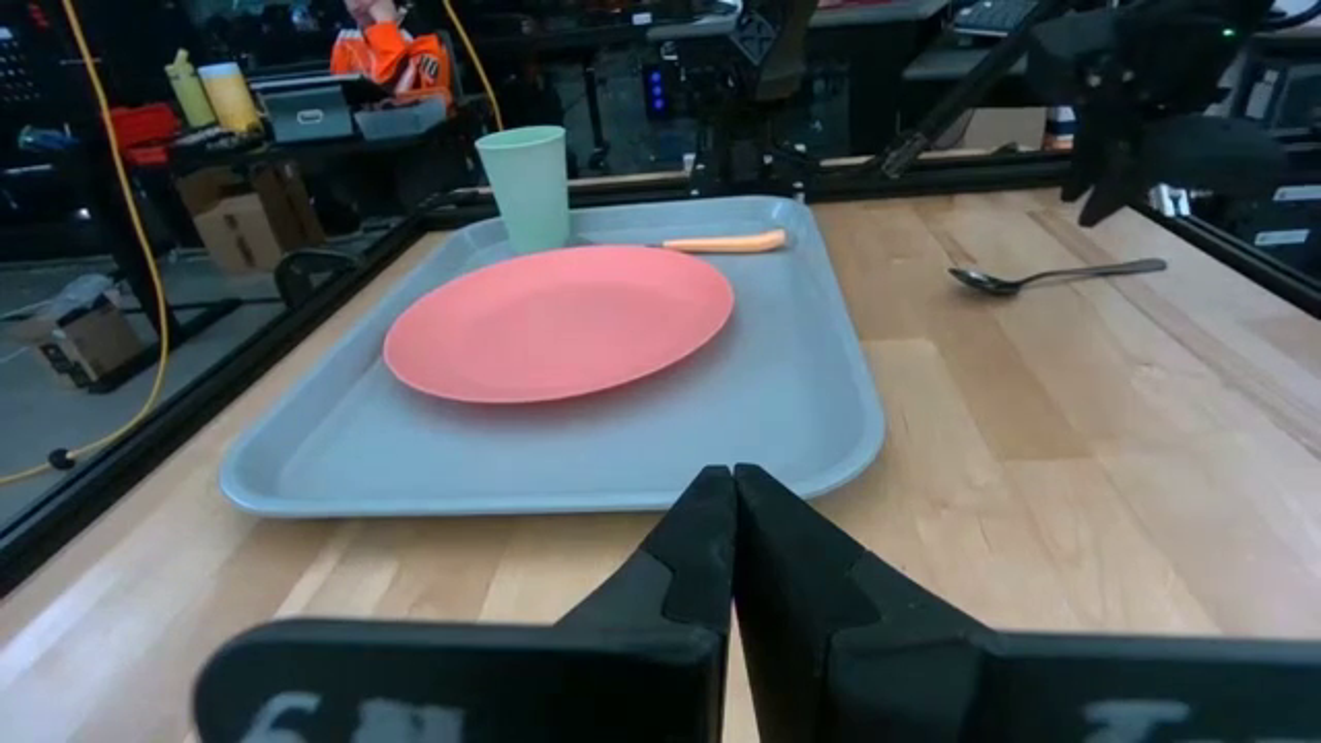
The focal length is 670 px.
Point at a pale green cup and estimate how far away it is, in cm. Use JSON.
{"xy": [521, 153], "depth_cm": 58.8}
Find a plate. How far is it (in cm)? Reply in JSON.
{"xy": [570, 320], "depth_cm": 50.1}
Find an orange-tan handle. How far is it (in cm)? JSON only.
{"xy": [754, 244], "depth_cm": 58.7}
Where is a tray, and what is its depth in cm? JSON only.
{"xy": [360, 450], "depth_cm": 38.9}
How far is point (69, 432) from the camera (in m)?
2.12
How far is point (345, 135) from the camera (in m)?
1.78
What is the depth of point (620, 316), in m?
0.50
